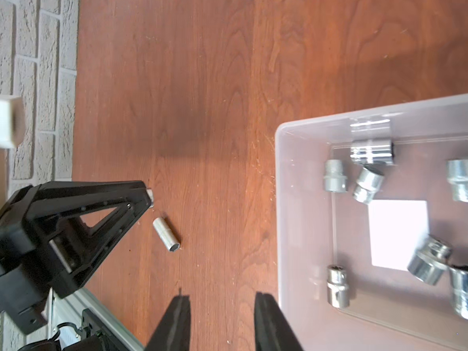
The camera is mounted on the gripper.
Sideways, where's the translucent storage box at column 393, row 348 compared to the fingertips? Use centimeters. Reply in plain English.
12 centimetres right, roughly.
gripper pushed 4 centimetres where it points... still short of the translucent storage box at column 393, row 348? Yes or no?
Yes
